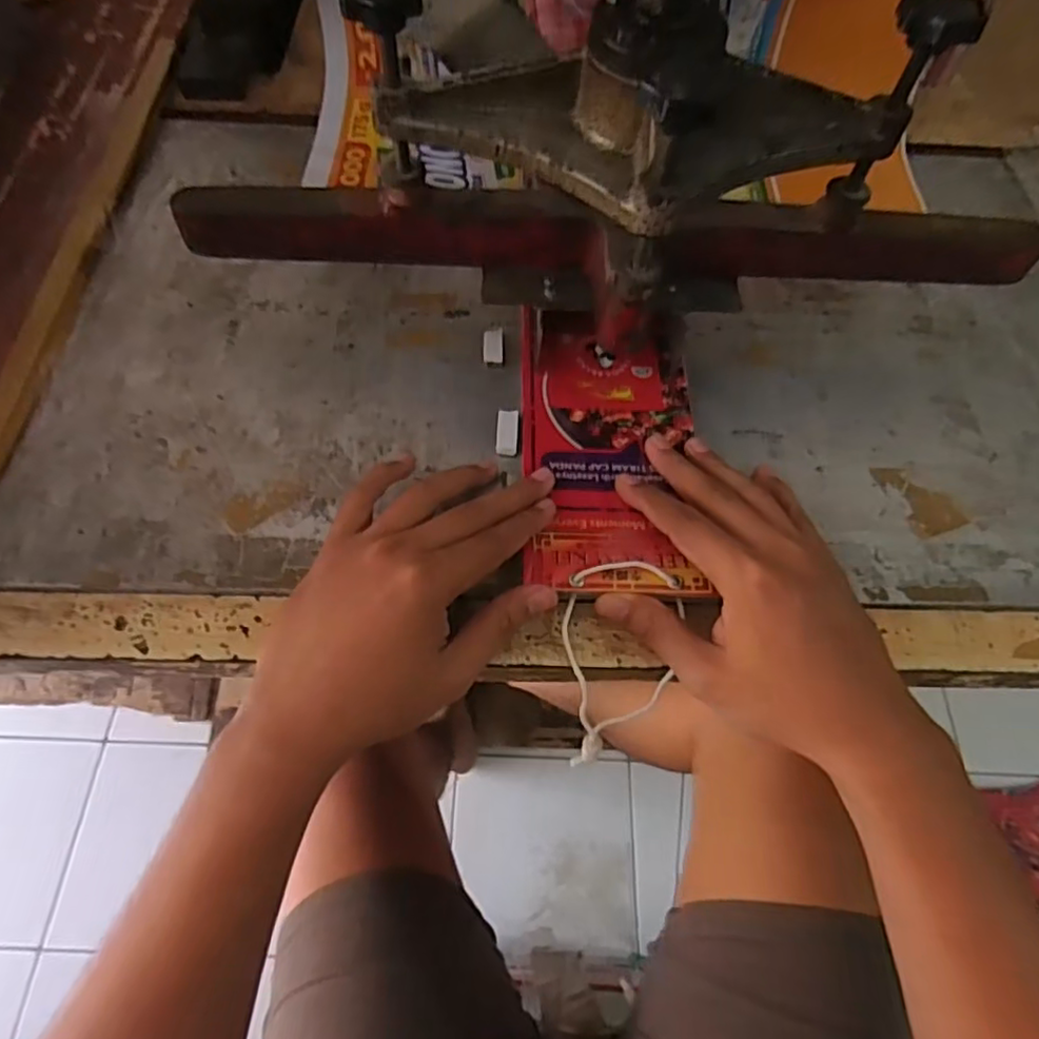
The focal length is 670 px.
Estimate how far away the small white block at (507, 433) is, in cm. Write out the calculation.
Edges: (508, 410), (506, 457)
Actual size ≈ 2.8 cm
Apparent size = √((508 - 506)² + (457 - 410)²) = 47 px
Depth = focal length · actual size / apparent size = 670 · 2.8 / 47 = 39.9 cm
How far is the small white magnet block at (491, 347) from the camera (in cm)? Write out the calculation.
Edges: (493, 328), (493, 366)
Actual size ≈ 2.4 cm
Apparent size = 366 - 328 = 38 px
Depth = focal length · actual size / apparent size = 670 · 2.4 / 38 = 42.3 cm
